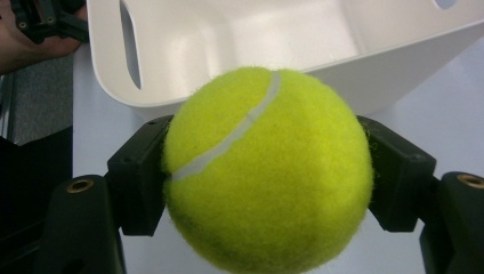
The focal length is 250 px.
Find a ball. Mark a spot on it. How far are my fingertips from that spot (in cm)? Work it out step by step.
Where the fingertips would meet: at (261, 155), depth ~ 11.2 cm
Ball: at (266, 162), depth ~ 5.2 cm
Ahead = object depth - fingertip depth = 5.2 - 11.2 = -6.0 cm
Right of the fingertips ~ -0.4 cm
Down from the fingertips ~ -0.3 cm
Total distance = sqrt(ahead**2 + right**2 + down**2) = sqrt((-6.0)**2 + (-0.4)**2 + (-0.3)**2) = 6.0 cm
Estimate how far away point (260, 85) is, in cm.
5.9
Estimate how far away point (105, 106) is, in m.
0.301
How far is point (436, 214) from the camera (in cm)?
6.4
